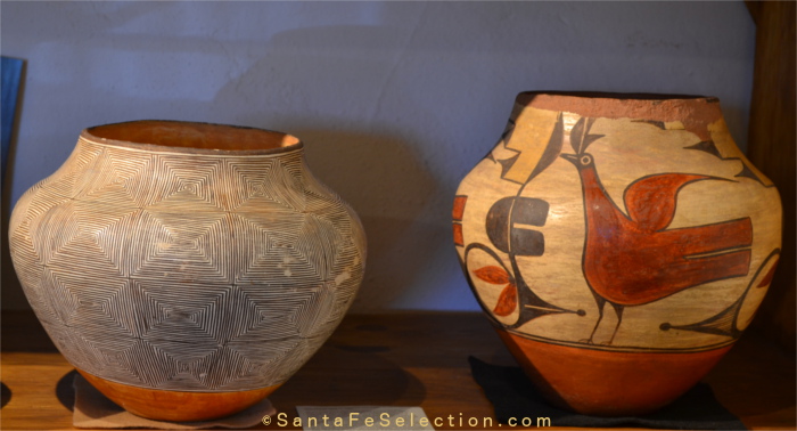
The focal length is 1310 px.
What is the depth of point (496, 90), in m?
1.323
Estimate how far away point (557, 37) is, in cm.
132.1
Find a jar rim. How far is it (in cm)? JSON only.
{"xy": [192, 138], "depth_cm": 115.1}
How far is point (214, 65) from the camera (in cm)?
127.8
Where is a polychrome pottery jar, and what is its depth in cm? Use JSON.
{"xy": [185, 265], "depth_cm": 96.6}
